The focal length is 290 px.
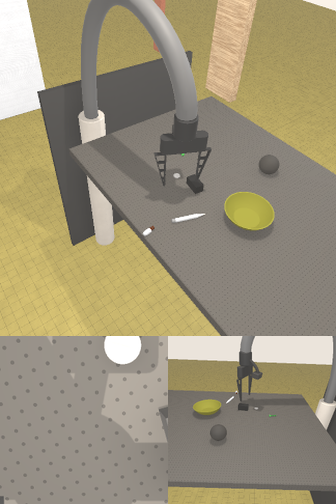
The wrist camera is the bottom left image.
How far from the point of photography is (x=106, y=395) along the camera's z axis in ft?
0.515

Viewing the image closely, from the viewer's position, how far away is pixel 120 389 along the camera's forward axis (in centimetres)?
15.5

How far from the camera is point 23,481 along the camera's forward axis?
0.173m

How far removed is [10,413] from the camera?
166 mm

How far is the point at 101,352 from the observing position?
15.3 centimetres
